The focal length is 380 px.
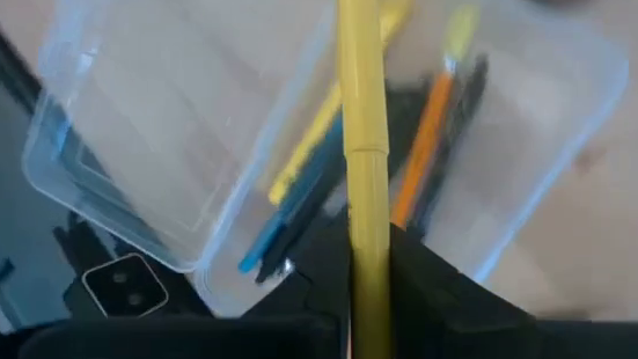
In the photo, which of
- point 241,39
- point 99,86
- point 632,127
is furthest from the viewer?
point 99,86

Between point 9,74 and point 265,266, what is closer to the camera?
point 265,266

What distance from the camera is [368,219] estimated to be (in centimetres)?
8.4

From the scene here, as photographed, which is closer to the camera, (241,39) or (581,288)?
(581,288)

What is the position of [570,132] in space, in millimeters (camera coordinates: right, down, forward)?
(119, -22, 171)

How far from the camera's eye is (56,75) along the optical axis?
296mm

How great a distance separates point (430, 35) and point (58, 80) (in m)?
0.281

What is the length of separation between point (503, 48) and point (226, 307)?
0.751 feet

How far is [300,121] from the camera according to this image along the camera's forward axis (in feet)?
0.727

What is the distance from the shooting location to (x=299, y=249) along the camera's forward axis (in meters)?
0.219

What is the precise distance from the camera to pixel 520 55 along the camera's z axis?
0.574 ft

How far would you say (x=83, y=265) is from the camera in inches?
9.36

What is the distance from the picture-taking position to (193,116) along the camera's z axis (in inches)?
9.86

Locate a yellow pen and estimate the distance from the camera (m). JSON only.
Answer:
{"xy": [361, 119], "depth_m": 0.088}

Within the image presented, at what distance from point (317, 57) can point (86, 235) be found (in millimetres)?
196

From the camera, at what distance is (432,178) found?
7.18 inches

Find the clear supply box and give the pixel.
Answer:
(193, 119)

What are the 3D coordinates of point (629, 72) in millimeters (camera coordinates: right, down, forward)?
(138, -48, 160)

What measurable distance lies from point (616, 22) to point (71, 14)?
0.345m
